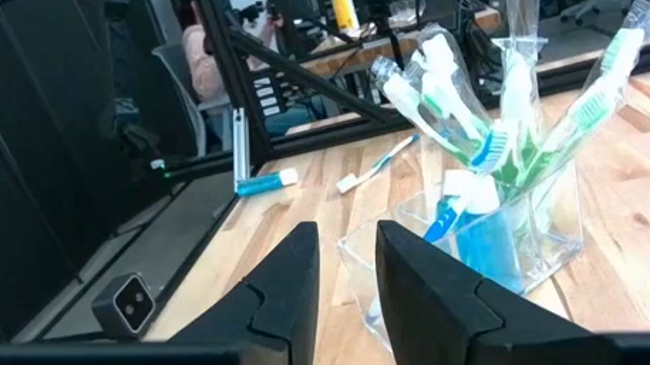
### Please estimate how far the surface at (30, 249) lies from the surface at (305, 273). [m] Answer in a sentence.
The direct distance between the surface at (30, 249) and the surface at (305, 273) works out to 2.866 m.

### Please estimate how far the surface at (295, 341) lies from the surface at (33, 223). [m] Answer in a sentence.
The direct distance between the surface at (295, 341) and the surface at (33, 223) works out to 2.921 m.

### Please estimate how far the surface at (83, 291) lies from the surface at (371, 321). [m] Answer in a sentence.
The direct distance between the surface at (83, 291) and the surface at (371, 321) works out to 2.589 m.

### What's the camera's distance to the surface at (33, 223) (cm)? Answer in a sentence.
The surface at (33, 223) appears at a camera distance of 250.2 cm.

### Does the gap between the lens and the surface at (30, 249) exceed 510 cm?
Nope

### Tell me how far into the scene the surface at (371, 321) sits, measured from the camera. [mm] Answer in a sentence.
The camera is separated from the surface at (371, 321) by 364 mm.

